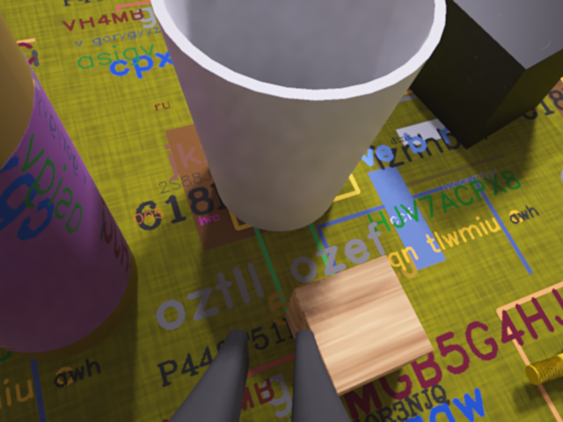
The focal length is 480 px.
[request] What's the distance to the point at column 171, row 301 from the camera position? I need it in centimeters. Answer in JSON.
[reply] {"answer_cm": 19.5}
[request] In this picture, how far from the camera is the cup @ column 291, row 131? I need it in centimeters. Answer in JSON.
[reply] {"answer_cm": 12.8}
[request] please estimate depth for the point at column 391, row 98
I need it in centimeters. Answer in JSON.
[reply] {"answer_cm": 12.8}
